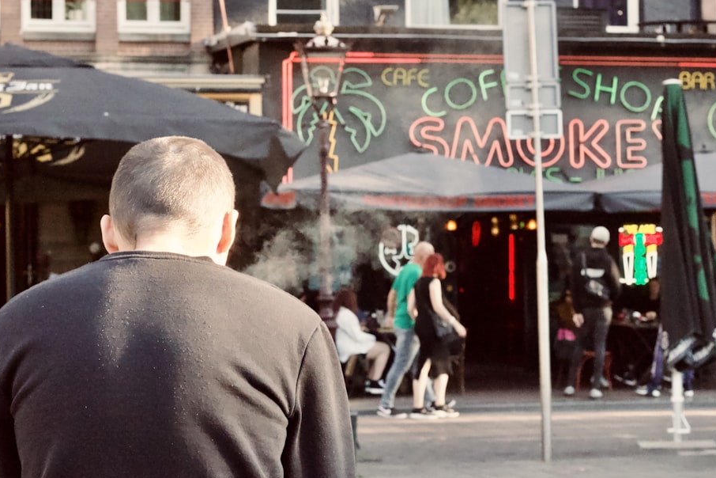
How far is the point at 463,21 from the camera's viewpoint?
18946mm

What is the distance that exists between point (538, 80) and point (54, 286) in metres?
8.41

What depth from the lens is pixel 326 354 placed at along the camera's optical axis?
2363 millimetres

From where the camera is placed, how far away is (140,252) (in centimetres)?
233

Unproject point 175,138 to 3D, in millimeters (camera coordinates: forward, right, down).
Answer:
(2499, -348, -192)

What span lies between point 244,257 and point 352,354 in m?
4.11

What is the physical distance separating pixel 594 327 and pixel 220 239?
12.5 m

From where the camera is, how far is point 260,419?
2.26 m

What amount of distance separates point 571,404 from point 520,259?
4.38 metres

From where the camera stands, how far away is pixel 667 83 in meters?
10.9

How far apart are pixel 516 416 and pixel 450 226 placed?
16.4 ft

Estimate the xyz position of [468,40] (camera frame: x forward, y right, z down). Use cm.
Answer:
(1823, 153, -274)

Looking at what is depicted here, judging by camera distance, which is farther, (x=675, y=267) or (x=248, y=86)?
(x=248, y=86)

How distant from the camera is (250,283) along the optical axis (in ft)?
7.77

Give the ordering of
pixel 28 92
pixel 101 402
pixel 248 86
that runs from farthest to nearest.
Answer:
1. pixel 248 86
2. pixel 28 92
3. pixel 101 402

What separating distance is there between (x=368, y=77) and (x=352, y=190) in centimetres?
417

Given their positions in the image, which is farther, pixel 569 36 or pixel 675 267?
pixel 569 36

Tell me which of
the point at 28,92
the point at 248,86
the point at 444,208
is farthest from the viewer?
the point at 248,86

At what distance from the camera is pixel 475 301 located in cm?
1958

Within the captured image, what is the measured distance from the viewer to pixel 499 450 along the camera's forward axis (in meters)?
10.6

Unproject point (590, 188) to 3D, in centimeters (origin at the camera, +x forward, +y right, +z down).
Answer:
(1493, 264, -57)

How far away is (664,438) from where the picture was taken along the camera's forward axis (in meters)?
11.3

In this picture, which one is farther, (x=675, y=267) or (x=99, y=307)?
(x=675, y=267)
